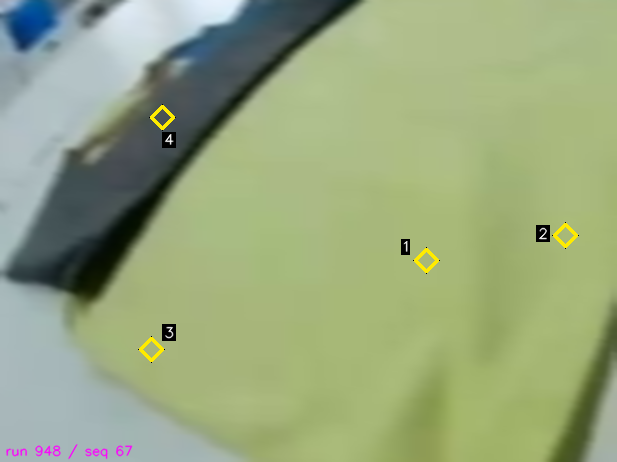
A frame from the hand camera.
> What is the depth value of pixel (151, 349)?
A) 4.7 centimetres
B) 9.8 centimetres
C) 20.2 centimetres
C) 20.2 centimetres
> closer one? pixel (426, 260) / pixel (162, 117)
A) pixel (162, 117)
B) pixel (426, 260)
B) pixel (426, 260)
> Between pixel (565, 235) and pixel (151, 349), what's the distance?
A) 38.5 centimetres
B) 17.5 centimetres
B) 17.5 centimetres
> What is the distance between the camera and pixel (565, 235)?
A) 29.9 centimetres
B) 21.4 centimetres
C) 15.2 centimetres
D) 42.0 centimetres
C) 15.2 centimetres
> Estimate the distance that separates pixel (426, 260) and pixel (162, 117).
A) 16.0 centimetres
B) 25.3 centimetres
B) 25.3 centimetres
